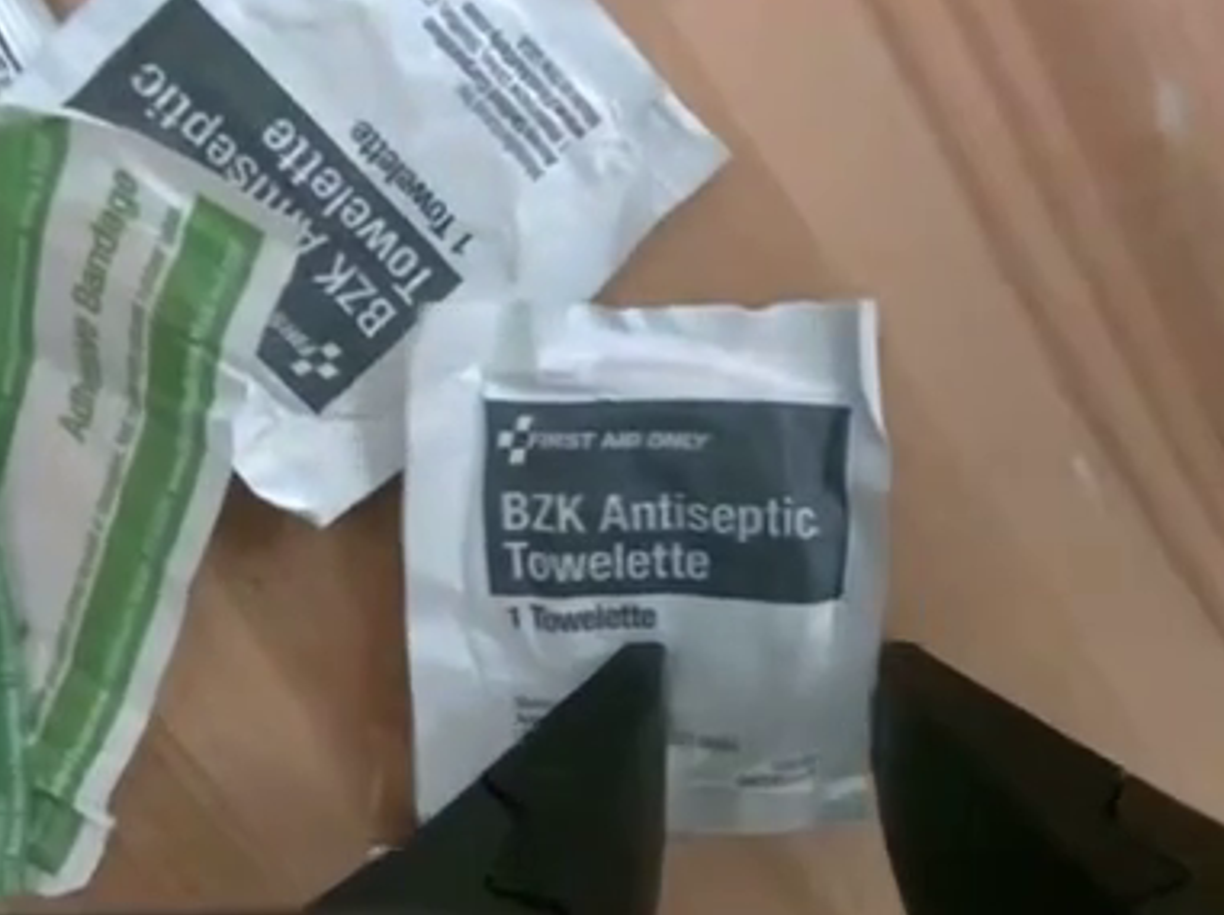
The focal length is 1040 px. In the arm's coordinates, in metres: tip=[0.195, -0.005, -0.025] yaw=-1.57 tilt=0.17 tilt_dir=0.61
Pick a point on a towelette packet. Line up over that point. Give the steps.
Towelette packet: pixel (656, 553)
Going straight down, the gripper lands at: (786, 682)
Gap right in the image: about -0.013 m
Gap up in the image: about 0.014 m
Image right, in the arm's axes = (cos(yaw), sin(yaw)) = (cos(-1.57), sin(-1.57)) = (0.001, -1.000)
Image up, in the arm's axes = (-sin(yaw), cos(yaw)) = (1.000, 0.001)
Move = gap right * image right + gap up * image up = -0.013 * (0.001, -1.000) + 0.014 * (1.000, 0.001) = (0.014, 0.013) m
New position = tip + move = (0.195, -0.005) + (0.014, 0.013) = (0.209, 0.008) m
Length of the move = sqrt(0.014^2 + 0.013^2) = 0.019 m
Lined up to begin with (within 0.02 m)? 0.019 < 0.02, so yes
